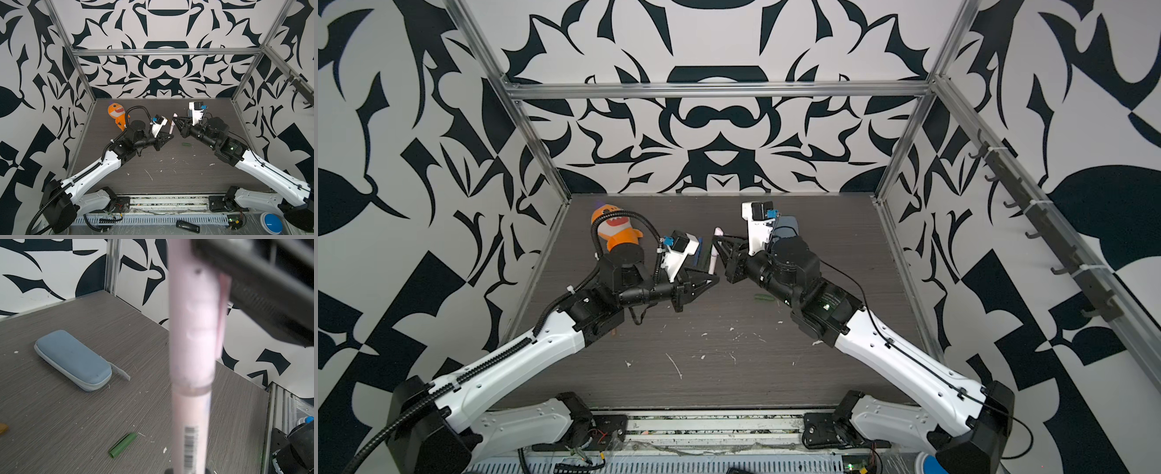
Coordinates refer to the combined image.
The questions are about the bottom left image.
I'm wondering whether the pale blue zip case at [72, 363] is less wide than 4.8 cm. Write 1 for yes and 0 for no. 0
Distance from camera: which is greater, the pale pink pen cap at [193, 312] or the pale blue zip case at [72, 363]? The pale blue zip case sits farther back.
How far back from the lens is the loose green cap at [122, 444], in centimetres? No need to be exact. Roughly 36 cm.
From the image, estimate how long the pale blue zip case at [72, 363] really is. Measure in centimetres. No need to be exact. close to 18 cm
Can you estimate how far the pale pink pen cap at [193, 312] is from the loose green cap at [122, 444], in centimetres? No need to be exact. Straight line: 37 cm.
